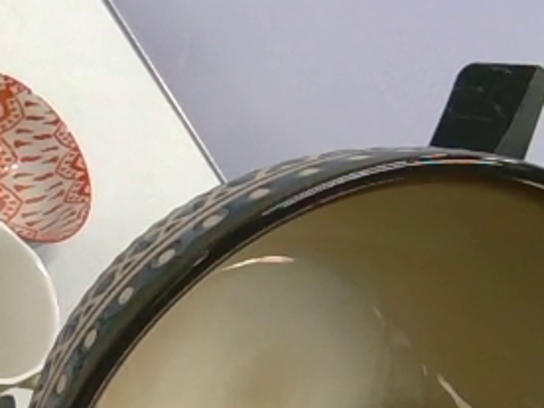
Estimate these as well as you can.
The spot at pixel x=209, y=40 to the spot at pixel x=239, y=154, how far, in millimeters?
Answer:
It's about 110 mm.
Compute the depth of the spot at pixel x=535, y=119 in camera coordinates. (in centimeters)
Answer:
Somewhere near 24.5 cm.
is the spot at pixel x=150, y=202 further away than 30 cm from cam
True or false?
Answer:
True
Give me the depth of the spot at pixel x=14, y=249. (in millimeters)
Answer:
It's about 376 mm away.
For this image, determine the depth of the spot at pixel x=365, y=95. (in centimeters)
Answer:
Close to 79.9 cm.
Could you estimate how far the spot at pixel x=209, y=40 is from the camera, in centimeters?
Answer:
It's 82.8 cm away.
